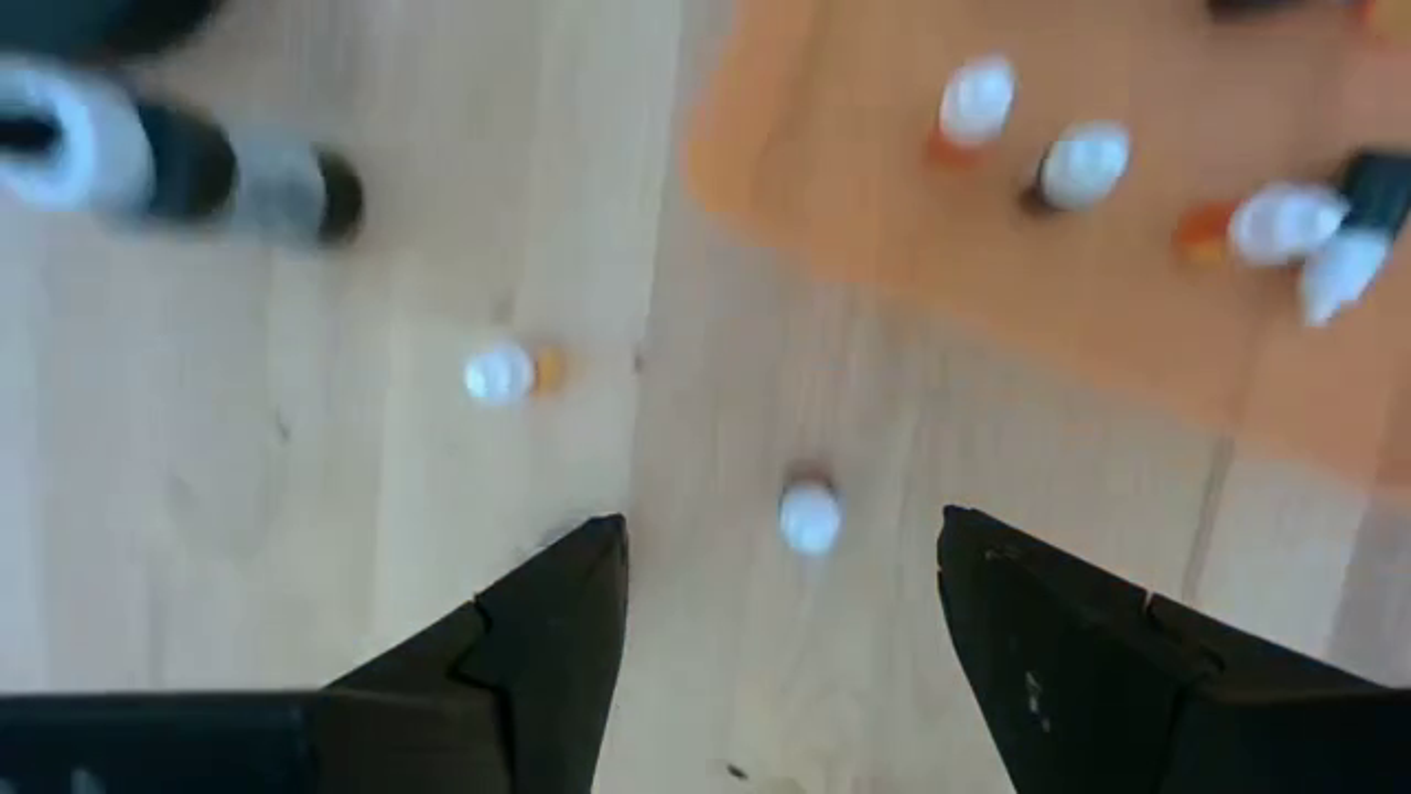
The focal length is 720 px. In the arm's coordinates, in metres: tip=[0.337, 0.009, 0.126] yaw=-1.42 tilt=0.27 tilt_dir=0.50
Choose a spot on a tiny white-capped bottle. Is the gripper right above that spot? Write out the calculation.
Tiny white-capped bottle: at (810, 519)
Going straight down, the gripper lands at: (781, 422)
Offset right in the image ≈ 0.008 m
Offset up in the image ≈ -0.026 m
Image right, in the arm's axes = (cos(yaw), sin(yaw)) = (cos(-1.42), sin(-1.42)) = (0.150, -0.989)
Image up, in the arm's axes = (-sin(yaw), cos(yaw)) = (0.989, 0.150)
Move = offset right · image right + offset up · image up = 0.008 · (0.150, -0.989) + (-0.026) · (0.989, 0.150) = (-0.025, -0.012) m
Target = tip + move = (0.337, 0.009) + (-0.025, -0.012) = (0.312, -0.003) m
Distance to move = √((-0.025)² + (-0.012)²) = 0.028 m
Lined up (within 0.02 m)? 0.028 ≥ 0.02, so no
